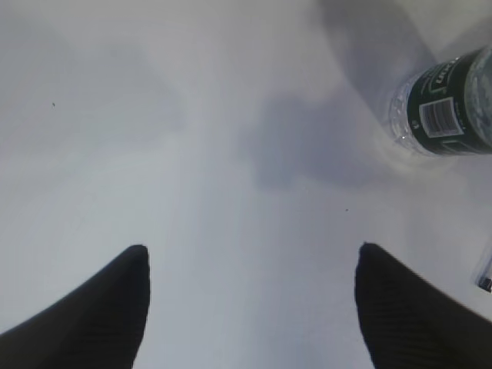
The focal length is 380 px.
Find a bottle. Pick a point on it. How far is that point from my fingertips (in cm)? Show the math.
Where the fingertips would meet: at (253, 271), depth ≈ 12.0 cm
Bottle: at (441, 108), depth ≈ 20.8 cm
Ahead = object depth − fingertip depth = 20.8 − 12.0 = 8.8 cm
Right of the fingertips ≈ 10.5 cm
Down from the fingertips ≈ -6.7 cm
Straight-line distance = √(ahead² + right² + down²) = √(8.8² + 10.5² + (-6.7)²) = 15.3 cm
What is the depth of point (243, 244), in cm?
25.9
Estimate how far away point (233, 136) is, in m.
0.256
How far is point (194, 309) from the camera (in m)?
0.255
